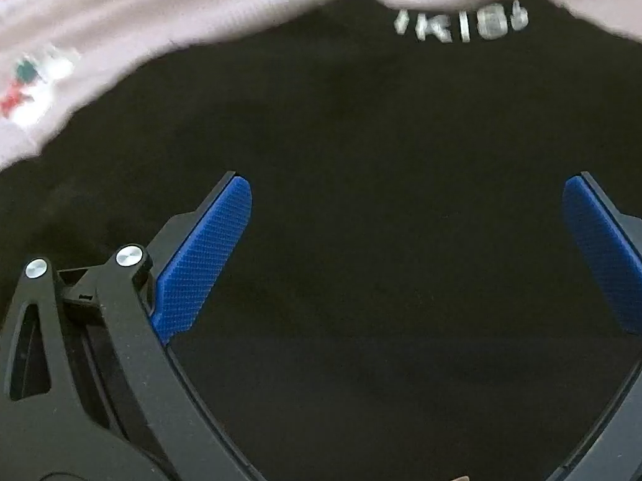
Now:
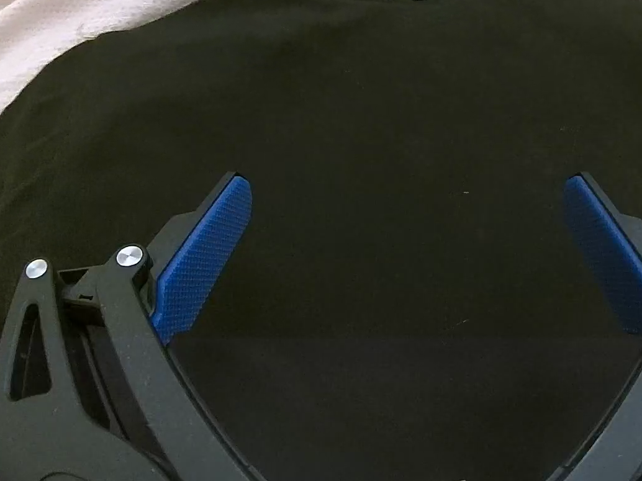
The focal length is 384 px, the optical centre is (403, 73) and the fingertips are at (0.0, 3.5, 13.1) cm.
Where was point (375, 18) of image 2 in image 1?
[409, 53]
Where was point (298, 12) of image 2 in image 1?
[348, 42]
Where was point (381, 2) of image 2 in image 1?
[416, 40]
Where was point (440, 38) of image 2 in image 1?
[460, 73]
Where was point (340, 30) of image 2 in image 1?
[380, 60]
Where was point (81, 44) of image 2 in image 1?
[172, 50]
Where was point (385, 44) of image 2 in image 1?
[414, 75]
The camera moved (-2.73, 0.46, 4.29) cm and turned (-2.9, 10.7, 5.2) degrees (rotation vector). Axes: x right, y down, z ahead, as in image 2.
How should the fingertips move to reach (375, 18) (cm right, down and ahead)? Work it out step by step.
In image 1: (409, 53)
Lens distortion: small
Corrected for the turn = (409, 53) rotated by (2.9, -10.7, -5.2) degrees = (334, 36)
Disparity in x = 334 − 375 = -41 px
Pixels from centre = 334 − 403 = -69 px
Depth = (focal length × move right − pixels from centre × move ahead) ÷ disparity = (384 × (-2.73) − (-69) × 4.29) ÷ (-41) = (-1048.32 − (-296.01)) ÷ (-41) = -752.31 ÷ (-41) = 18.3 cm
Right of the camera = (x − centre x) × depth ÷ focal length = (375 − 403) × 18.3 ÷ 384 = -1.3 cm
Down from the camera = (y − centre y) × depth ÷ focal length = (18 − 73) × 18.3 ÷ 384 = -2.6 cm
From the fingertips = (right, down, depth) − fingertips = (-1.3, -2.6, 18.3) − (0.0, 3.5, 13.1) = (-1.3, -6.1, 5.2) cm
Would closing now pinch that exact spot? no
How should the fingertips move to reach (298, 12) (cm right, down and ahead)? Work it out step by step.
In image 1: (348, 42)
Lens distortion: too large to triangulate
Depth ≈ 18.2 cm
Right of the camera ≈ -5.1 cm
Down from the camera ≈ -3.0 cm
From the fingertips = (right, down, depth) − fingertips = (-5.1, -3.0, 18.2) − (0.0, 3.5, 13.1) = (-5.1, -6.5, 5.1) cm
Would closing now pinch that exact spot? no
